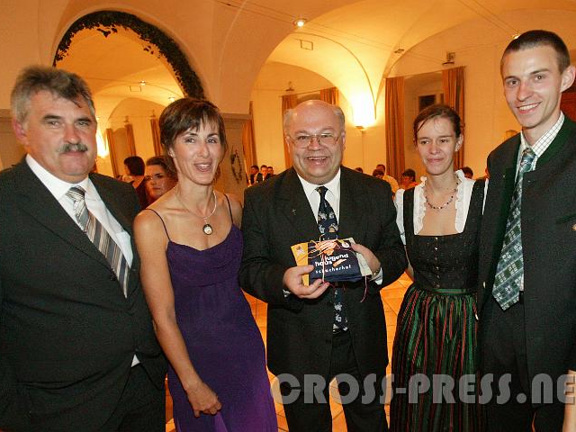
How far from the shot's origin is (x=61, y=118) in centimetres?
158

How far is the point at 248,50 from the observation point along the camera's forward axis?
812 cm

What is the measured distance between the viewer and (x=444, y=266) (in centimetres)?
224

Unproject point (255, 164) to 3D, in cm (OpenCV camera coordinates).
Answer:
(-154, -241, 1670)

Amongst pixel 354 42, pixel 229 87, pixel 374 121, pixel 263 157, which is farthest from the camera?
pixel 263 157

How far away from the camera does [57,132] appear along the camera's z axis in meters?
1.56

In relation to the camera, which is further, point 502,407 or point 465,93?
point 465,93

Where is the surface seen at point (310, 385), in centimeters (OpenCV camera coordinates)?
(13, 94, 199)

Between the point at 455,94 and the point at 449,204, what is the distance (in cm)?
1161

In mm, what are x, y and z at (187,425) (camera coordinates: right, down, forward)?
(-545, 1134, 1937)

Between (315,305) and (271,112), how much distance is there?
15.3m

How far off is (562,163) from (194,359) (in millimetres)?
2048

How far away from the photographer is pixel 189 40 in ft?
23.9

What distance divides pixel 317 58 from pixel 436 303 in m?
11.9

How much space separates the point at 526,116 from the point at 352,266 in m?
1.14

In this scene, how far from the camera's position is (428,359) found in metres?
2.30

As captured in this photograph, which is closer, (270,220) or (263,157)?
(270,220)

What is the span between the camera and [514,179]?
6.26 feet

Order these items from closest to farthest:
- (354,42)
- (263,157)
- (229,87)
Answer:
(229,87), (354,42), (263,157)

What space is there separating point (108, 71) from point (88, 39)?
3.47 meters

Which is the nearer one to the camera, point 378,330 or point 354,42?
point 378,330

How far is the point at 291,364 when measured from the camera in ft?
6.57

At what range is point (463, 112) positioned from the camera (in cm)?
1234
